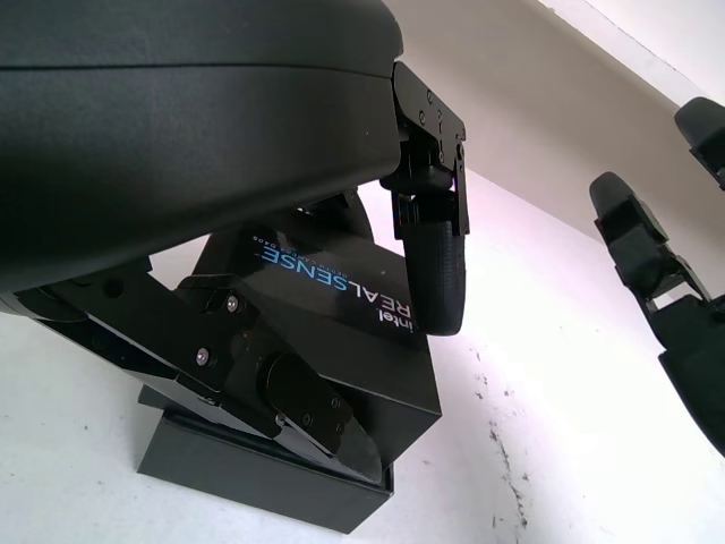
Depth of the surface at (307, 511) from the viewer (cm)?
15.2 centimeters.

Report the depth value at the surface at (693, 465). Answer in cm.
34.0 centimeters.

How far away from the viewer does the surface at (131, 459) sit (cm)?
14.3 centimeters.

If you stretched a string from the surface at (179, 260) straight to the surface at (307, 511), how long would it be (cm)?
12.3 centimeters.

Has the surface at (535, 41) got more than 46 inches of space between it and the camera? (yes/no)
No.

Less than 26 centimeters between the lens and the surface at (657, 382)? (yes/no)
No.

